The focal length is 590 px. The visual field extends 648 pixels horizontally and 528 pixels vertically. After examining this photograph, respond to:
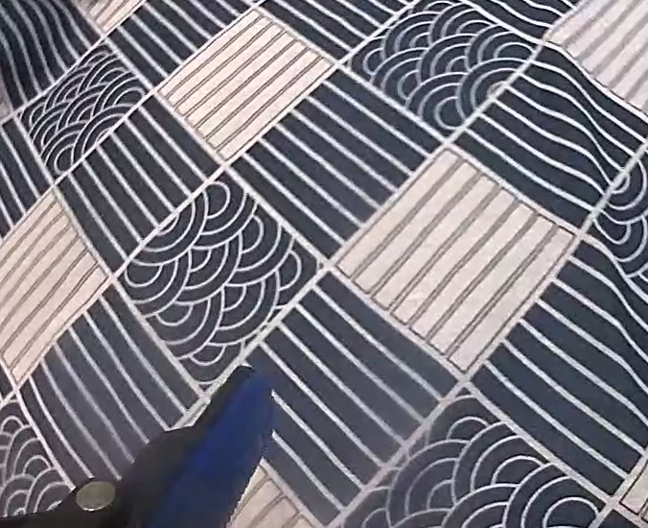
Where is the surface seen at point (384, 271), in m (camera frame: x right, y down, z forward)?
(0.025, 0.003, 0.240)

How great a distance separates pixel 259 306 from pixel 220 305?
0.057ft

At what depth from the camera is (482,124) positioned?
10.10 inches

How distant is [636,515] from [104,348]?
228 millimetres

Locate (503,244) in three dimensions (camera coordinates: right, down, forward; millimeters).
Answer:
(73, -8, 233)

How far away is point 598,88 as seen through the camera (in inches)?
9.87

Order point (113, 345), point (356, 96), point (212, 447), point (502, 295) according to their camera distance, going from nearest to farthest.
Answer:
point (212, 447) → point (502, 295) → point (113, 345) → point (356, 96)

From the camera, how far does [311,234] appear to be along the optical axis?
253 millimetres

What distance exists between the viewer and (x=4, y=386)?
0.843 feet

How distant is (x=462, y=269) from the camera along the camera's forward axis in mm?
232

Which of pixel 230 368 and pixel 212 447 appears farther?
pixel 230 368

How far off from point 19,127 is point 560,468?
33.9 cm

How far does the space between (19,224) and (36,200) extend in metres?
0.02

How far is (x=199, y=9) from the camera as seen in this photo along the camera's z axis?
1.071ft

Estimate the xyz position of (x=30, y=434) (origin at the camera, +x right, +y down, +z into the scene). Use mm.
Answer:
(-141, 79, 244)

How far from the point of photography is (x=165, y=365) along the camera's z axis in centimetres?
24.4

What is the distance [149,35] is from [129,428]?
8.76 inches

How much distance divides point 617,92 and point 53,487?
320 millimetres

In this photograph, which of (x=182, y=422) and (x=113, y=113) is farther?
(x=113, y=113)

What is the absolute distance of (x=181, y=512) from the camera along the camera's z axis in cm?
8.5

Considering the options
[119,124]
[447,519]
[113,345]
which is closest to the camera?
[447,519]

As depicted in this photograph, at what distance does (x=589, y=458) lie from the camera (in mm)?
193

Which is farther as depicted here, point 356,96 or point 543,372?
point 356,96
